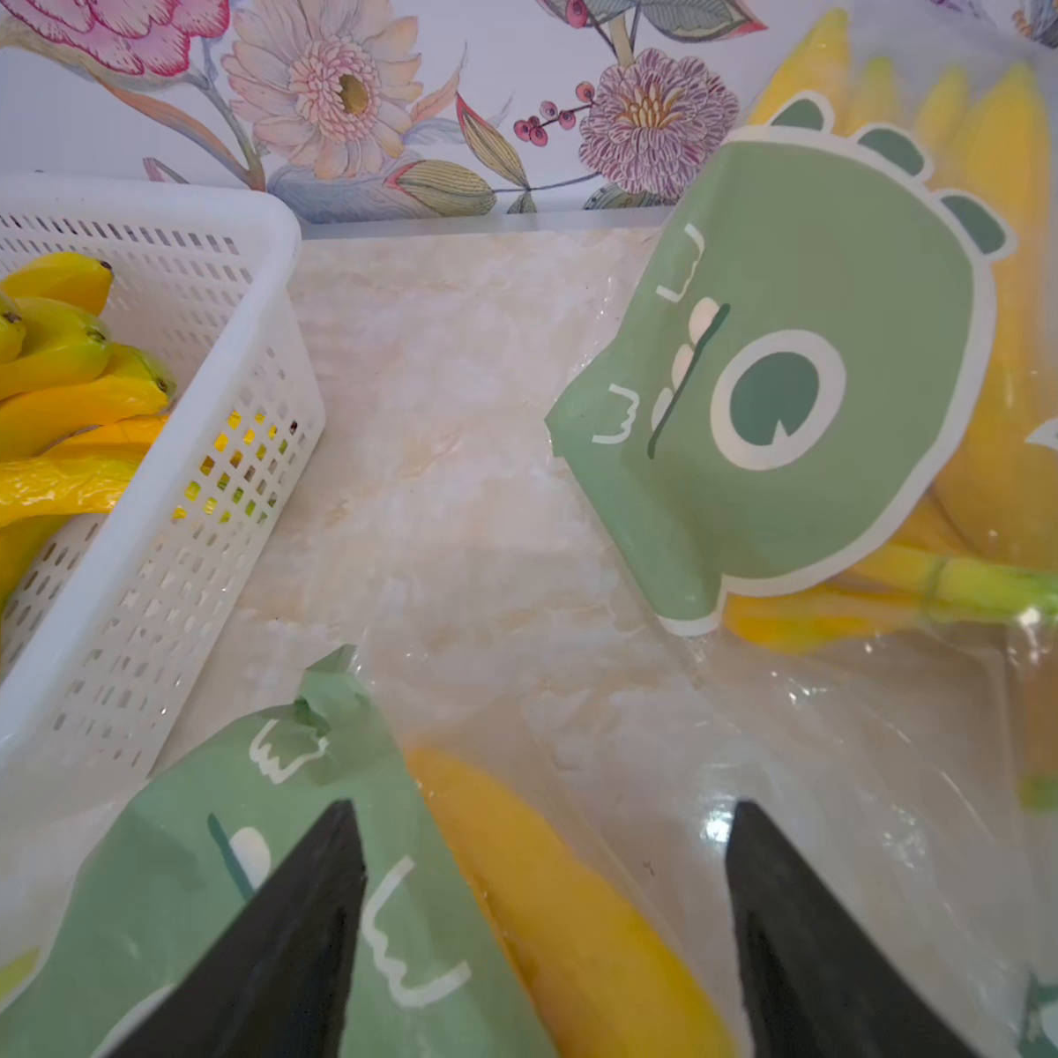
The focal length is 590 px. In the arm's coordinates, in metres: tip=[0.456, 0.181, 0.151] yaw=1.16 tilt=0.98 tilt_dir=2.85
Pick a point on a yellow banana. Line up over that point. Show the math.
Yellow banana: pixel (63, 277)
Going straight down, the gripper lands at: (624, 850)
Offset right in the picture ≈ -0.255 m
Offset up in the picture ≈ 0.227 m
Picture right, in the arm's axes = (cos(yaw), sin(yaw)) = (cos(1.16), sin(1.16)) = (0.399, 0.917)
Picture up, in the arm's axes = (-sin(yaw), cos(yaw)) = (-0.917, 0.399)
Move = offset right × picture right + offset up × picture up = -0.255 × (0.399, 0.917) + 0.227 × (-0.917, 0.399) = (-0.310, -0.143) m
New position = tip + move = (0.456, 0.181) + (-0.310, -0.143) = (0.146, 0.038) m
Distance to move = √((-0.310)² + (-0.143)²) = 0.341 m
Lined up already (within 0.02 m)? 0.341 ≥ 0.02, so no
